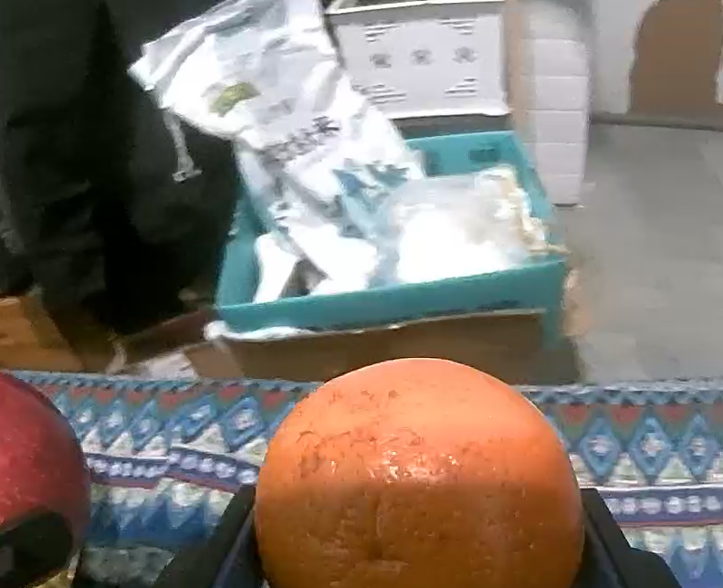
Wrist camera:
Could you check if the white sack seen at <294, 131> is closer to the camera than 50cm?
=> no
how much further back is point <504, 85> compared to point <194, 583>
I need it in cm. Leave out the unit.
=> 61
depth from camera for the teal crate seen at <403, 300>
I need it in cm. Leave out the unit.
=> 53
